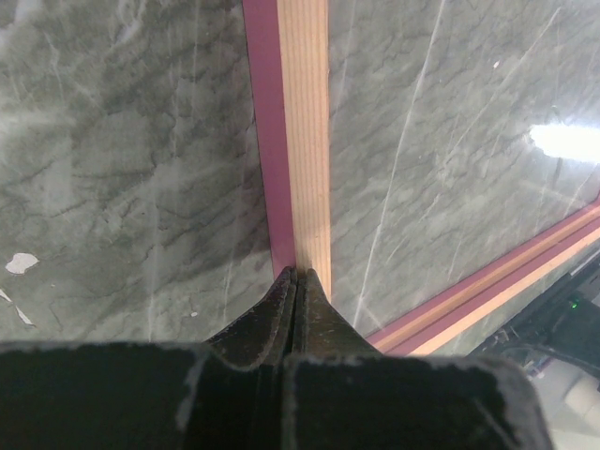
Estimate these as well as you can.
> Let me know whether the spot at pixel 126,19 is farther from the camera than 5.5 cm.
Yes.
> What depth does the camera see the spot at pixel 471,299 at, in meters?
0.274
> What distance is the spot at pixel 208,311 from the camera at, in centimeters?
16.0
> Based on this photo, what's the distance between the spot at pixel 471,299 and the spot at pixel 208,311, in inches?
7.6
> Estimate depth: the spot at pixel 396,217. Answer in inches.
7.8
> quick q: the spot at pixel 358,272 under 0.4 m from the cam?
Yes.
